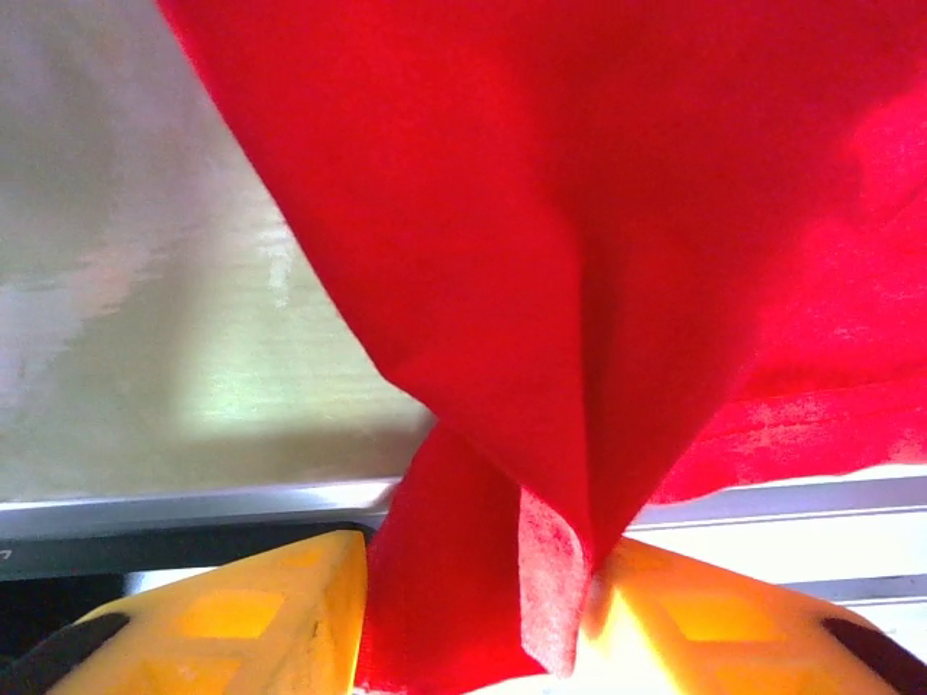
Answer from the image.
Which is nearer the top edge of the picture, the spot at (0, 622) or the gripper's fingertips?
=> the gripper's fingertips
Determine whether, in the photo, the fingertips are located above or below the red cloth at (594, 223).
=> below
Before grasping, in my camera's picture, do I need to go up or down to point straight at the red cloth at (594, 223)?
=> up
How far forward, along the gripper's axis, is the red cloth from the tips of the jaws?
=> 1.5 cm
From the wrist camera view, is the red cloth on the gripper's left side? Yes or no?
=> no
